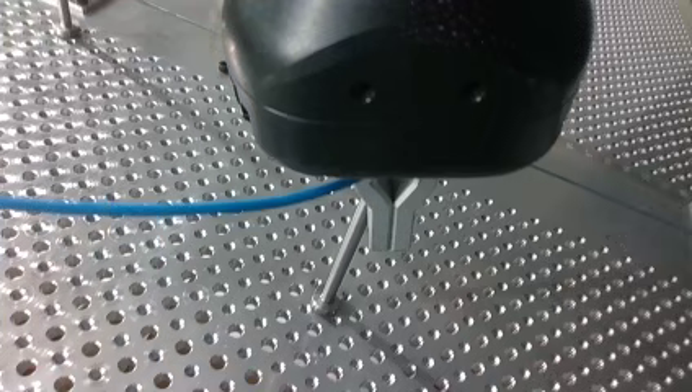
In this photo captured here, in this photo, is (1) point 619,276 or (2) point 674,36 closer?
(1) point 619,276

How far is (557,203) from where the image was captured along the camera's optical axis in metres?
0.424

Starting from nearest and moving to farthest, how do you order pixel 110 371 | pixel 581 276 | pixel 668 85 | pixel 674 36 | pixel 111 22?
pixel 110 371
pixel 581 276
pixel 111 22
pixel 668 85
pixel 674 36

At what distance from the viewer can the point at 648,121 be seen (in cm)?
56.1

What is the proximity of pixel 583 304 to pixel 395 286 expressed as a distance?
0.464ft

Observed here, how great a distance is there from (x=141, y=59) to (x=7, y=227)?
18.4 cm

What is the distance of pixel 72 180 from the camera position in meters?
0.316

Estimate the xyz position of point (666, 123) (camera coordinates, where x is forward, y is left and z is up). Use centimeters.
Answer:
(56.9, -36.1, 9.6)

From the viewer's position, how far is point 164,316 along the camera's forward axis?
0.894ft

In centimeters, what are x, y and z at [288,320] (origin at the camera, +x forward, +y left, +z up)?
(28.9, 3.6, -6.6)

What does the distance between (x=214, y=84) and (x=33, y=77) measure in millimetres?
130

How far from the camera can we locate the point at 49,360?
0.243 meters

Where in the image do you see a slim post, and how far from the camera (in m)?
[338,262], 0.269 m

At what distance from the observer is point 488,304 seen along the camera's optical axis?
33.4 centimetres

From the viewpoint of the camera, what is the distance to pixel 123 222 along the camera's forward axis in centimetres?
30.5

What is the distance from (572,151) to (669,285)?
0.151m

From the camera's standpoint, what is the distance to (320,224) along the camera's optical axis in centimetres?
34.3
